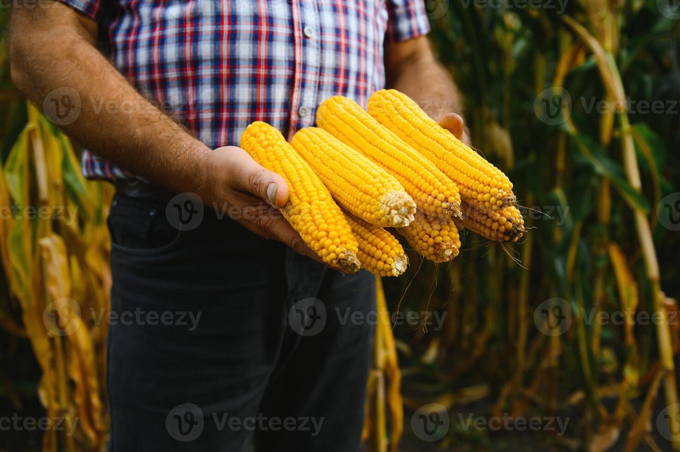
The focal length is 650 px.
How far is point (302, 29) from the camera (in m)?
0.847
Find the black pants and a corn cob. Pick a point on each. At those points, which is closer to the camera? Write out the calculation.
Black pants: pixel (229, 339), depth ≈ 85.7 cm
Corn cob: pixel (304, 199), depth ≈ 68.3 cm
Compare the depths: 68.3 < 85.7
Answer: corn cob
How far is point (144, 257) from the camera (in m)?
0.845
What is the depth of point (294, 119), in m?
0.861
